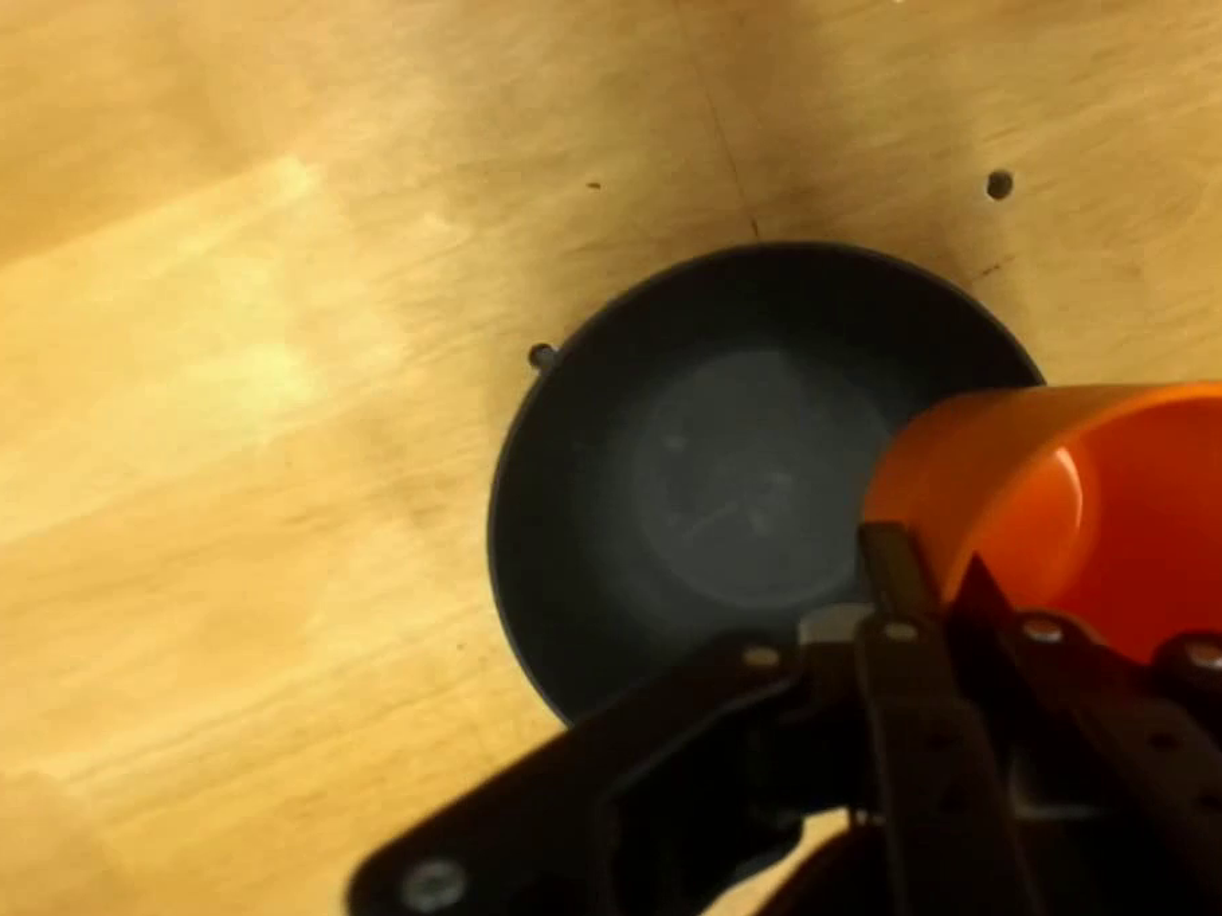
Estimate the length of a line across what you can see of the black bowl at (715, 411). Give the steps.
Real size ≈ 16.3 cm
Edge pixels: (494, 593), (979, 305)
Size in the image = √((979 − 494)² + (593 − 305)²) = 564 px
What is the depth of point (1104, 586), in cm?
23.4
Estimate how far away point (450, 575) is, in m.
0.355
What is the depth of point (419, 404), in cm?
33.4
